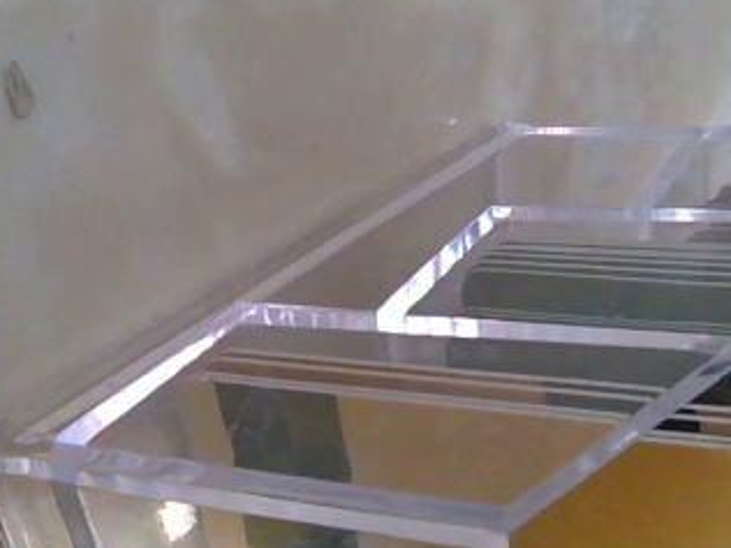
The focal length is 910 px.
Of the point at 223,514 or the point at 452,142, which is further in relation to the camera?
the point at 452,142

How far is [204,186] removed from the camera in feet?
0.326

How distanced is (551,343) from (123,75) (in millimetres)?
49

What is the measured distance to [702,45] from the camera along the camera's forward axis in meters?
0.204

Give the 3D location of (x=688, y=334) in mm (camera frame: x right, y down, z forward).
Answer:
(30, 6, 90)

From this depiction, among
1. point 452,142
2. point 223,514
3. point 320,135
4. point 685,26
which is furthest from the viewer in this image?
point 685,26

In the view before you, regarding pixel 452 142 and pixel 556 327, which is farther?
pixel 452 142

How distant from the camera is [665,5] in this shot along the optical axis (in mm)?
186

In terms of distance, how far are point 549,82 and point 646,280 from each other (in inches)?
2.50

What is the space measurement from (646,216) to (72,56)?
7.1 centimetres

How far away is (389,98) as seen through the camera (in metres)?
0.123

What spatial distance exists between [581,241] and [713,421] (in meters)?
0.036

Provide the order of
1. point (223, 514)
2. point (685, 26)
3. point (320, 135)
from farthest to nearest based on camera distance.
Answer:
point (685, 26) → point (320, 135) → point (223, 514)

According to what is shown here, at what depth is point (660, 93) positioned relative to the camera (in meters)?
0.193

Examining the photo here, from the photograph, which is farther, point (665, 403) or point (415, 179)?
point (415, 179)

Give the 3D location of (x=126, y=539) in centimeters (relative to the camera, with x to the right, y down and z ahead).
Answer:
(-2.3, 2.5, 8.3)

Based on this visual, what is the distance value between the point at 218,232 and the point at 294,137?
1.6 centimetres

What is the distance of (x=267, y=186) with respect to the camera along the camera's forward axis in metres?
0.107

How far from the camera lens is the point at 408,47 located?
123 millimetres

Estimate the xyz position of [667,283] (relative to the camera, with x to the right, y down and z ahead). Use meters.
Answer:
(0.031, 0.001, 0.100)

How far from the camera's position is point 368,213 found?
0.405 feet

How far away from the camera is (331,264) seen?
0.112 m
